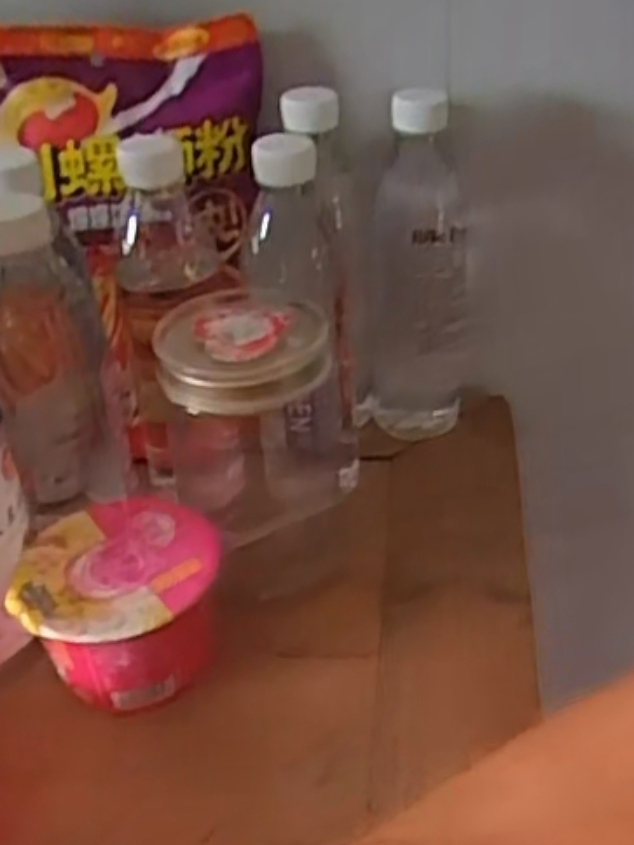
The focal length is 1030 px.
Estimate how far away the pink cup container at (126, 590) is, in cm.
52.0
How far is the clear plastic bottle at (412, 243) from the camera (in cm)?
65.9
